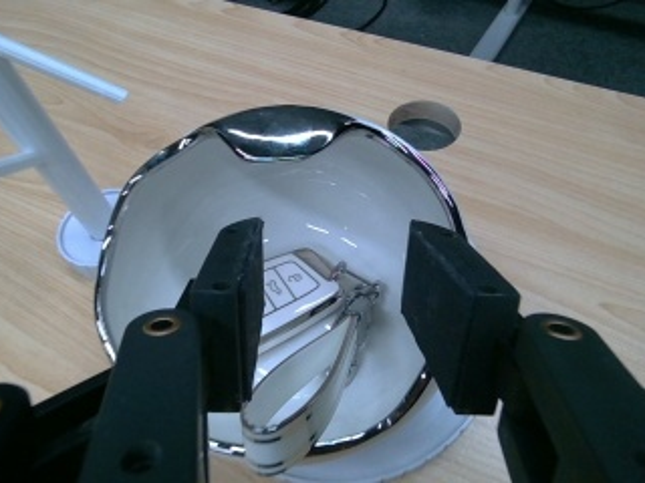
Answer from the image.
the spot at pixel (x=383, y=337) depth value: 7.3 in
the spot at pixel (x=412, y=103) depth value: 12.8 in
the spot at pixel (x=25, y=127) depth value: 7.2 in
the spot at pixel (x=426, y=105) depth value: 12.8 in
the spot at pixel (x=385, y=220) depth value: 7.5 in
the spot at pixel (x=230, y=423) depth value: 5.4 in
